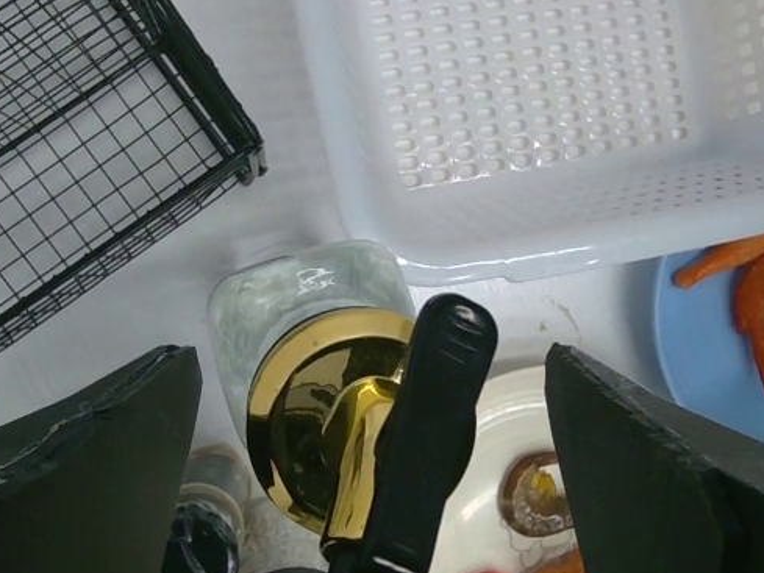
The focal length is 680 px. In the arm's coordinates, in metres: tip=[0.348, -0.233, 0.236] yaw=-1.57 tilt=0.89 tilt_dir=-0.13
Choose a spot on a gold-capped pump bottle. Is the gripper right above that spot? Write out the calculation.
Gold-capped pump bottle: pixel (350, 377)
Spot straight below the gripper: (369, 362)
Offset right in the image ≈ -0.010 m
Offset up in the image ≈ 0.004 m
Image right, in the arm's axes = (cos(yaw), sin(yaw)) = (cos(-1.57), sin(-1.57)) = (0.001, -1.000)
Image up, in the arm's axes = (-sin(yaw), cos(yaw)) = (1.000, 0.001)
Move = offset right × image right + offset up × image up = -0.010 × (0.001, -1.000) + 0.004 × (1.000, 0.001) = (0.004, 0.010) m
New position = tip + move = (0.348, -0.233) + (0.004, 0.010) = (0.352, -0.223) m
Distance to move = √(0.004² + 0.010²) = 0.011 m
Lined up (within 0.02 m)? 0.011 < 0.02, so yes
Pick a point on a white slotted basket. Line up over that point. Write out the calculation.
White slotted basket: pixel (617, 69)
Spot straight below the gripper: (369, 362)
Offset right in the image ≈ 0.170 m
Offset up in the image ≈ 0.139 m
Image right, in the arm's axes = (cos(yaw), sin(yaw)) = (cos(-1.57), sin(-1.57)) = (0.001, -1.000)
Image up, in the arm's axes = (-sin(yaw), cos(yaw)) = (1.000, 0.001)
Move = offset right × image right + offset up × image up = 0.170 × (0.001, -1.000) + 0.139 × (1.000, 0.001) = (0.139, -0.170) m
New position = tip + move = (0.348, -0.233) + (0.139, -0.170) = (0.487, -0.403) m
Distance to move = √(0.139² + (-0.170)²) = 0.220 m
Lined up before moving (within 0.02 m)? 0.220 ≥ 0.02, so no
